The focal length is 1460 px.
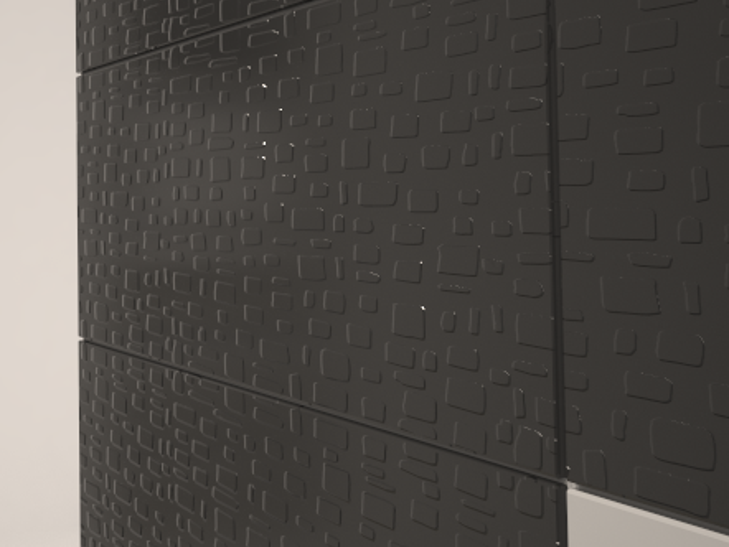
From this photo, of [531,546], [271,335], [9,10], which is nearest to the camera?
[531,546]

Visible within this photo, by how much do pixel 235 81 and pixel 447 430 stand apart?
39 cm

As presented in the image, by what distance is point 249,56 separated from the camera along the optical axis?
109 centimetres

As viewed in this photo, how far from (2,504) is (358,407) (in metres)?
5.02

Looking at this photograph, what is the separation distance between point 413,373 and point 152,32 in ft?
1.79

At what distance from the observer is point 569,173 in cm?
73

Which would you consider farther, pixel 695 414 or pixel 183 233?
pixel 183 233

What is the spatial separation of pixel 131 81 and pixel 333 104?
1.46 feet

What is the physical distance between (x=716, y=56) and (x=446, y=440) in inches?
12.2

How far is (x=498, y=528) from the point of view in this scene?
80 centimetres

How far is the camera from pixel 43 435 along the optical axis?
227 inches

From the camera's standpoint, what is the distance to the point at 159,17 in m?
1.28

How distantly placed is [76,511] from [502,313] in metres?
5.27

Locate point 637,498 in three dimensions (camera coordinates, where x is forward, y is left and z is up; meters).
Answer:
(0.69, -0.12, -0.10)

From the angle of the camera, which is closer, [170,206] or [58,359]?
[170,206]

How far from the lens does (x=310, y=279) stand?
3.31 feet

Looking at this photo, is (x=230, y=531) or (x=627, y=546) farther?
(x=230, y=531)

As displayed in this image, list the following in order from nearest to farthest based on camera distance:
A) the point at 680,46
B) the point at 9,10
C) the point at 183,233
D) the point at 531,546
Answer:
1. the point at 680,46
2. the point at 531,546
3. the point at 183,233
4. the point at 9,10

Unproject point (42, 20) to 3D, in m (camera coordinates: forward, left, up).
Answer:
(5.68, 1.28, 1.00)

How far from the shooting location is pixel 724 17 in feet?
2.04

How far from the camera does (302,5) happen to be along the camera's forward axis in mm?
1020

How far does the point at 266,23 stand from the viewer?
1064mm

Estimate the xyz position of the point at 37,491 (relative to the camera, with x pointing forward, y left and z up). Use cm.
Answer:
(576, 128, -85)
